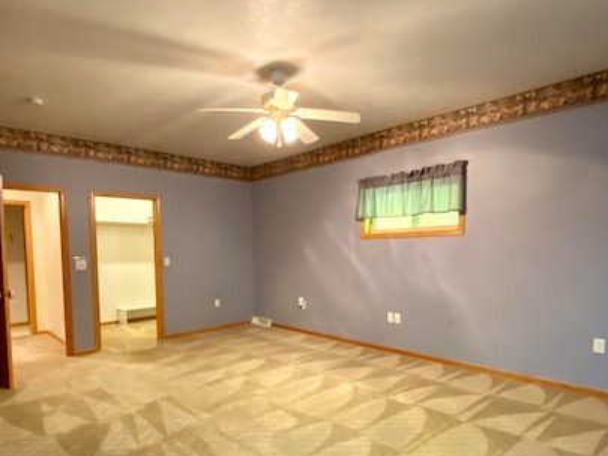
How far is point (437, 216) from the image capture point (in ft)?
14.4

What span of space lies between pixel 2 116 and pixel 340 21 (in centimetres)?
342

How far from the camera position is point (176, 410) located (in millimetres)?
2954

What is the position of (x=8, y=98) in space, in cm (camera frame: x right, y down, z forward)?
(-251, -108, 346)

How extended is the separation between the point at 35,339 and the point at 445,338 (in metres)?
5.41

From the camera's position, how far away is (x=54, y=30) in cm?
249

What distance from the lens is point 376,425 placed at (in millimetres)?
2746

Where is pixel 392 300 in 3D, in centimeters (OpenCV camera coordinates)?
(102, 87, 464)

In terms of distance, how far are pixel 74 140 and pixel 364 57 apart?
3557 mm

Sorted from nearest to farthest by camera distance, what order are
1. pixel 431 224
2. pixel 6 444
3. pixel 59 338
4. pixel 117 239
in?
pixel 6 444 < pixel 431 224 < pixel 59 338 < pixel 117 239

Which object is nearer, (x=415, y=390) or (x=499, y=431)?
(x=499, y=431)

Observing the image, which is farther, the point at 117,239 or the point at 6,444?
the point at 117,239

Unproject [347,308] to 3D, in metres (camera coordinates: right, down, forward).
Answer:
(0.55, 1.06, 5.09)

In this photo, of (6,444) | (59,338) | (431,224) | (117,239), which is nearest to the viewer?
(6,444)

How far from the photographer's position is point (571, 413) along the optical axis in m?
2.95

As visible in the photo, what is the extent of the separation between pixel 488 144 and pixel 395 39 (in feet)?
5.88

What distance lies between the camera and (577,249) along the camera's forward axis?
3.46 metres

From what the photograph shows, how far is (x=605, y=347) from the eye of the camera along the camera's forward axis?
328 centimetres

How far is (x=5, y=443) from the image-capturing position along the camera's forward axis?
243cm

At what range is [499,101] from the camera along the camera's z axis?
3.93 m

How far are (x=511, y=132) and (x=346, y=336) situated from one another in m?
2.91

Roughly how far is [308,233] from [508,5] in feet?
11.9

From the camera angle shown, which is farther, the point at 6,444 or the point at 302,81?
the point at 302,81
